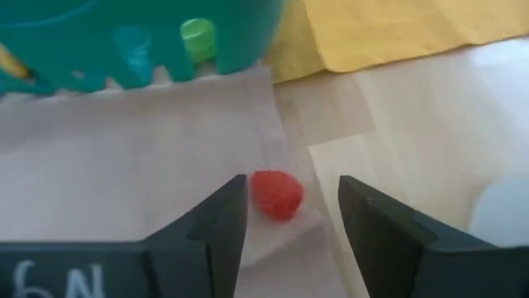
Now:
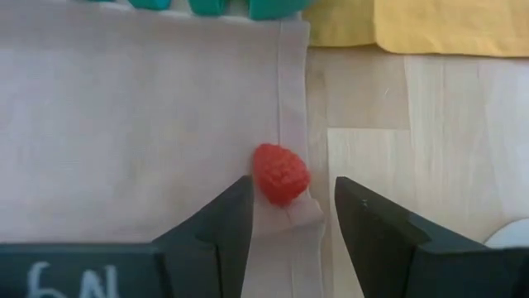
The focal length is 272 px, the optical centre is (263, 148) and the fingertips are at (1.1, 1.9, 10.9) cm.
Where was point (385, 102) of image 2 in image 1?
[349, 112]
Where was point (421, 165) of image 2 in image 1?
[396, 158]
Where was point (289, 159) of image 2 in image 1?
[281, 178]
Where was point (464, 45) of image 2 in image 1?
[397, 52]
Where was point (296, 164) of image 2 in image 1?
[288, 180]
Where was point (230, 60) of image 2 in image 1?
[211, 112]
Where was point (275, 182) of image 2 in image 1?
[274, 200]
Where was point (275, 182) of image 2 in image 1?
[273, 200]
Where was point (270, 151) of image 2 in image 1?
[263, 175]
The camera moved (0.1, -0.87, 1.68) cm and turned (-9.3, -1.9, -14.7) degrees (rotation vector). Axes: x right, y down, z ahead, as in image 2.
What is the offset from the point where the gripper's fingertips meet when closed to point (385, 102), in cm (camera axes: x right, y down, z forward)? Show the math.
In image 1: (349, 112)
Lens distortion: small
Corrected for the turn = (349, 112) rotated by (9.3, 1.9, 14.7) degrees = (374, 91)
Shift in x = 374 − 385 = -11 px
Pixels from centre = 374 − 263 = 111 px
Depth = (focal length × move right − pixels from centre × move ahead) ÷ shift = (272 × 0.1 − 111 × 1.68) ÷ (-11) = (27.2 − 186.48) ÷ (-11) = -159.28 ÷ (-11) = 14.5 cm
Right of the camera = (x − centre x) × depth ÷ focal length = (385 − 263) × 14.5 ÷ 272 = 6.5 cm
Down from the camera = (y − centre y) × depth ÷ focal length = (102 − 148) × 14.5 ÷ 272 = -2.5 cm
Offset = (right, down, depth) − fingertips = (6.5, -2.5, 14.5) − (1.1, 1.9, 10.9) = (5.4, -4.4, 3.6) cm
Between the fingers? no
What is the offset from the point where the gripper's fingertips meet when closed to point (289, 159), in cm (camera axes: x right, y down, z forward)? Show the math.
In image 1: (281, 178)
Lens distortion: small
Corrected for the turn = (281, 178) rotated by (9.3, 1.9, 14.7) degrees = (287, 139)
Shift in y = 139 − 159 = -20 px
Pixels from centre = 139 − 148 = -9 px
Depth = (focal length × move down − pixels from centre × move ahead) ÷ shift = (272 × (-0.87) − (-9) × 1.68) ÷ (-20) = (-236.64 − (-15.12)) ÷ (-20) = -221.52 ÷ (-20) = 11.1 cm
Right of the camera = (x − centre x) × depth ÷ focal length = (289 − 263) × 11.1 ÷ 272 = 1.1 cm
Down from the camera = (y − centre y) × depth ÷ focal length = (159 − 148) × 11.1 ÷ 272 = 0.4 cm
Offset = (right, down, depth) − fingertips = (1.1, 0.4, 11.1) − (1.1, 1.9, 10.9) = (0.0, -1.5, 0.2) cm
Between the fingers? maybe
